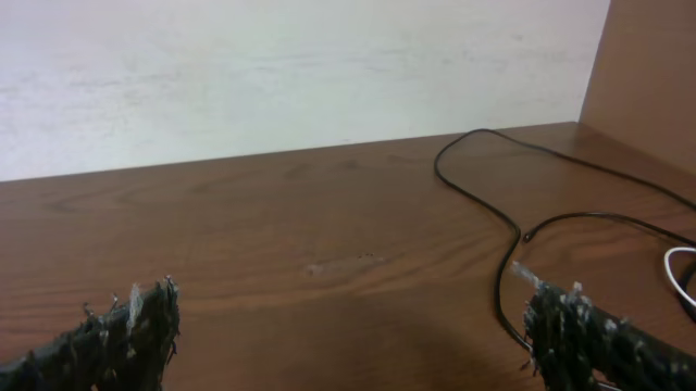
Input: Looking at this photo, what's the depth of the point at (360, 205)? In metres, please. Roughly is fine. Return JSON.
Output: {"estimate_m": 0.46}
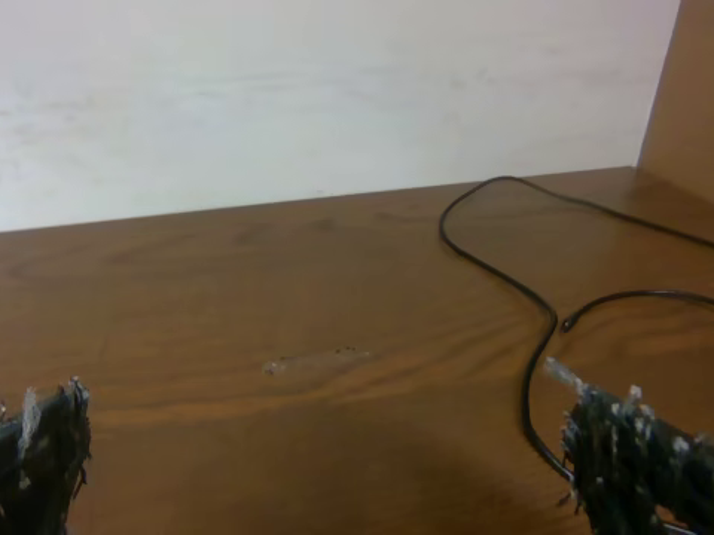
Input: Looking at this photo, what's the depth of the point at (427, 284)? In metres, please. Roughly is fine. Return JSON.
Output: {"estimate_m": 0.45}
